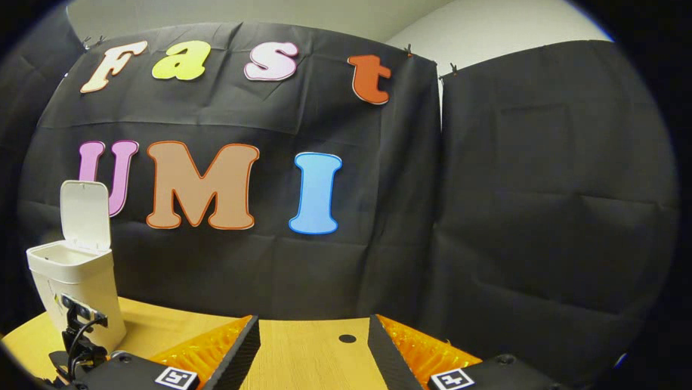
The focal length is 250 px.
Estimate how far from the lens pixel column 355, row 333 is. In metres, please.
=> 0.676
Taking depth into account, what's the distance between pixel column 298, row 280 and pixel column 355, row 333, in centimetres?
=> 27.6
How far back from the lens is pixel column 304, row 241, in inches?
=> 30.5
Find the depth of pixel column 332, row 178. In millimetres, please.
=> 825
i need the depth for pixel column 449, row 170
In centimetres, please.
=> 97.0
